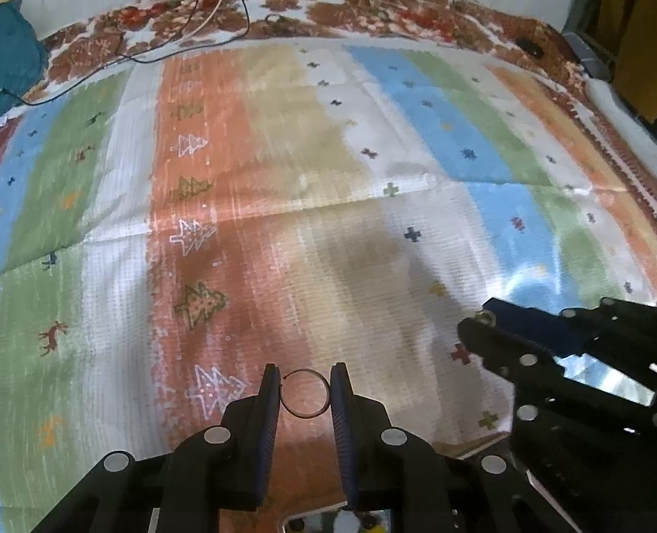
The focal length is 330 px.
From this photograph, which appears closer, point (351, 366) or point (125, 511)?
point (125, 511)

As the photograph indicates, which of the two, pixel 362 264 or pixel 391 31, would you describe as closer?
pixel 362 264

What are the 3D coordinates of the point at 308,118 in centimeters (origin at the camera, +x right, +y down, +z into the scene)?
(-2.2, -17.9, 36.9)

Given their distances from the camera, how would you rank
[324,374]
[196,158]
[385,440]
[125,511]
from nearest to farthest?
[125,511]
[385,440]
[324,374]
[196,158]

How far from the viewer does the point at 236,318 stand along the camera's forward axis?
0.773 ft

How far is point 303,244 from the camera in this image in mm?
275

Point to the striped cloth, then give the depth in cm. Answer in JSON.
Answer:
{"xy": [272, 183], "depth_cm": 30.8}

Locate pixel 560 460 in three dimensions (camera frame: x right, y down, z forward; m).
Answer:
(0.067, 0.052, 0.064)

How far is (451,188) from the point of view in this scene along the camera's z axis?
33.2cm

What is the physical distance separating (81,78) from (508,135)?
74.9 centimetres

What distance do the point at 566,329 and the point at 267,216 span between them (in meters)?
0.24

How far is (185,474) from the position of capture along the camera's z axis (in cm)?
5.5

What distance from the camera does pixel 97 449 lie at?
16.1cm

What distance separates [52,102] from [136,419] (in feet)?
1.89

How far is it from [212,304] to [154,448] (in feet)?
0.38

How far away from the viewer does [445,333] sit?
0.25m

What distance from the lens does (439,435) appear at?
20.8cm

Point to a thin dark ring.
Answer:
(305,393)

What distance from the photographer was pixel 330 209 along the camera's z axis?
29.7 centimetres
